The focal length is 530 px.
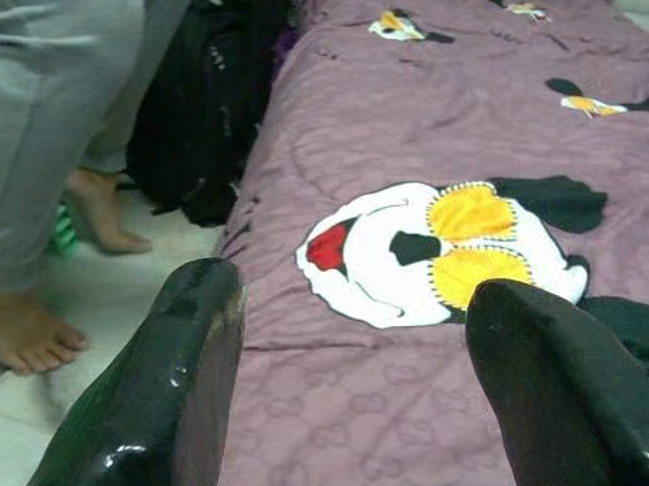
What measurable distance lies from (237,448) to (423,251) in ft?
0.62

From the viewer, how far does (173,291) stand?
85 millimetres

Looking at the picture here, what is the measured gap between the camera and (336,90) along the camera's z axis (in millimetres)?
626

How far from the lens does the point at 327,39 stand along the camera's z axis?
801 mm

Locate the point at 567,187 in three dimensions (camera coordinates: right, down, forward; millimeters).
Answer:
(207, -47, 452)

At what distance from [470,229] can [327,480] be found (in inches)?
9.05

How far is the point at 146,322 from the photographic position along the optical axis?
0.07 meters

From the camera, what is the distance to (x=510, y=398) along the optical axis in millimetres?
86

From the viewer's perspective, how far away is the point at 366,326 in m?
0.29

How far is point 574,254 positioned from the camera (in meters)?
0.37

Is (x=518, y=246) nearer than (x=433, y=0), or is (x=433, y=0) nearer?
(x=518, y=246)

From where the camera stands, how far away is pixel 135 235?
1.02 m

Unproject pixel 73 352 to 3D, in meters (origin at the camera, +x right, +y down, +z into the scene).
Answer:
(-0.392, 0.172, 0.821)

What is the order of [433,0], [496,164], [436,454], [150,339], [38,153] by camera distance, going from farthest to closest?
[433,0] → [38,153] → [496,164] → [436,454] → [150,339]

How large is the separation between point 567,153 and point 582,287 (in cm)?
23.8

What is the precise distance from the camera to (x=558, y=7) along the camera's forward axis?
110.4 cm

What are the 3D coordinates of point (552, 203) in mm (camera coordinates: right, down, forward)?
(180, -31, 421)

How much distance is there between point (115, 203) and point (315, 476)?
2.813ft

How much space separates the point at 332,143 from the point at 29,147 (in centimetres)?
32.0

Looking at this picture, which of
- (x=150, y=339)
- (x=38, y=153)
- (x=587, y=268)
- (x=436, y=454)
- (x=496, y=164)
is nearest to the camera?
(x=150, y=339)

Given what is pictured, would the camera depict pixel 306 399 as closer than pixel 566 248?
Yes

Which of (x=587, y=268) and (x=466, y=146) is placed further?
(x=466, y=146)

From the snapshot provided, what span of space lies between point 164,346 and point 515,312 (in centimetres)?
5.5
